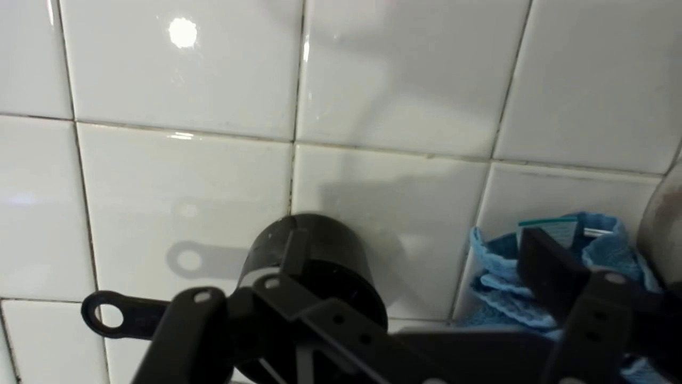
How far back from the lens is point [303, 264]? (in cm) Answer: approximately 13.3 cm
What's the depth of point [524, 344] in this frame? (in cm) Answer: approximately 9.1 cm
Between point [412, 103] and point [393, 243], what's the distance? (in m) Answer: approximately 0.083 m
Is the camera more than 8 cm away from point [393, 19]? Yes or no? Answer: yes
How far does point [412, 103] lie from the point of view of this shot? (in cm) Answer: approximately 20.5 cm
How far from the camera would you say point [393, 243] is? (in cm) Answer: approximately 23.5 cm
